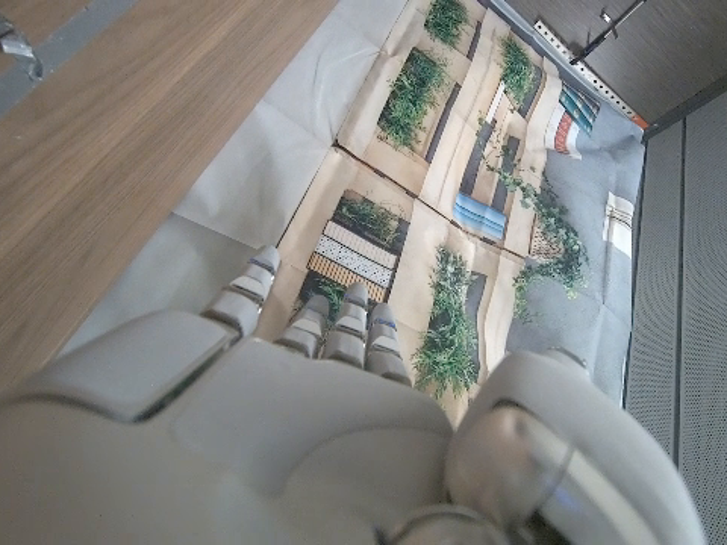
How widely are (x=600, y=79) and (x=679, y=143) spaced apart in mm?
574

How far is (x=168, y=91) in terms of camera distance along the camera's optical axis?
363 mm

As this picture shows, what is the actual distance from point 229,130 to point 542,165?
2.256 ft

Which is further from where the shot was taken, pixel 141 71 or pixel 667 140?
pixel 667 140

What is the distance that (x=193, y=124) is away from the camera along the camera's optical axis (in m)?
0.437

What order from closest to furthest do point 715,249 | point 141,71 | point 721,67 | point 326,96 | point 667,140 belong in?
1. point 141,71
2. point 326,96
3. point 715,249
4. point 721,67
5. point 667,140

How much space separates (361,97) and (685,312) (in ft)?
5.000

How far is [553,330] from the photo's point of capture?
651 millimetres

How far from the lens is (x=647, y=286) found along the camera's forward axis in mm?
1456

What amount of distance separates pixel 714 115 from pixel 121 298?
2.605 meters

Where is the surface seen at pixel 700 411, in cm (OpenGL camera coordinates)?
(117.7, -44.8, -103.0)

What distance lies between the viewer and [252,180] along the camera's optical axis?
0.541m

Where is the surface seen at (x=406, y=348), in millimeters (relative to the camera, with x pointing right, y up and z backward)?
(69, -111, -517)

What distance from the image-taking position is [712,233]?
1312mm

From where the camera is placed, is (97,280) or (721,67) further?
(721,67)

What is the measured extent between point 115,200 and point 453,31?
78.8 centimetres

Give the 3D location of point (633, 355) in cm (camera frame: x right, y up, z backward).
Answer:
(119.2, -33.7, -134.1)

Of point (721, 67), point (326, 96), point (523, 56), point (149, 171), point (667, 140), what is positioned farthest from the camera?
point (667, 140)

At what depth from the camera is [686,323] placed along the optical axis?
121.5 centimetres

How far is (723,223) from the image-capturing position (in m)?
1.297

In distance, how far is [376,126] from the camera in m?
0.667

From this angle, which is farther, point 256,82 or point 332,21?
point 332,21

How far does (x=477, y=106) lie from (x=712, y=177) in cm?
157.2
